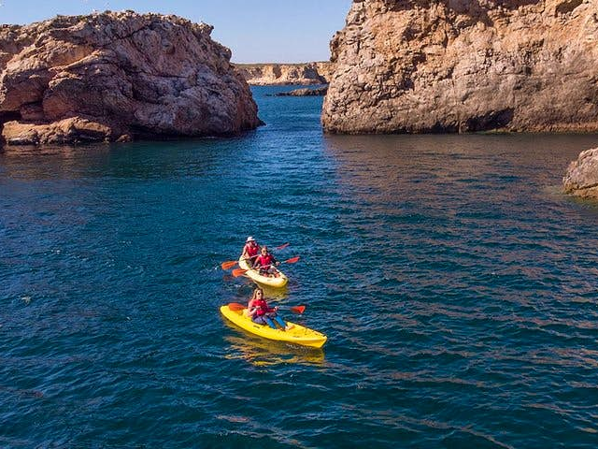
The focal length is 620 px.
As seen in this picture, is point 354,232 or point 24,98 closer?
point 354,232

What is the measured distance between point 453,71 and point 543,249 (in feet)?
125

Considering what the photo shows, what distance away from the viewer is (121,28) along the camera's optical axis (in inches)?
2604

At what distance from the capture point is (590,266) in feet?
87.2

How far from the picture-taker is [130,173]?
51.5 meters

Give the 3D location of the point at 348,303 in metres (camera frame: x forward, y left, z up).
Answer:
(24.08, -1.91, -3.08)

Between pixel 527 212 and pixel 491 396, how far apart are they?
1976 cm

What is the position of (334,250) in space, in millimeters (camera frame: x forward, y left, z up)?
(30499, -1731, -1271)

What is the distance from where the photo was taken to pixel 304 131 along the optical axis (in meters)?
78.3

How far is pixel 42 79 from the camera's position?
6357 cm

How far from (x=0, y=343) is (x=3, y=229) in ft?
51.6

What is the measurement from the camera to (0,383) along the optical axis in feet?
62.0

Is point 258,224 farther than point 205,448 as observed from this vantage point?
Yes

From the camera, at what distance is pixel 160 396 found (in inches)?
702

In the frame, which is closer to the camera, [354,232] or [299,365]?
[299,365]

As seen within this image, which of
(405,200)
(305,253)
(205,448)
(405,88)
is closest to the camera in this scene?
(205,448)

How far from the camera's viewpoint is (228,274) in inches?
1123

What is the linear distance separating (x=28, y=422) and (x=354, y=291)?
42.9ft

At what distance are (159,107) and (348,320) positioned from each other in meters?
50.8

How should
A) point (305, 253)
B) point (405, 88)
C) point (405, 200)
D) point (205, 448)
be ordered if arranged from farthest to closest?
point (405, 88) > point (405, 200) > point (305, 253) > point (205, 448)

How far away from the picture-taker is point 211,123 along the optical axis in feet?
233

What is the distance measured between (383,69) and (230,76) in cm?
2053

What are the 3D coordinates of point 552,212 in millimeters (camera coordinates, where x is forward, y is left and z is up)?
(34626, -14164, 652)
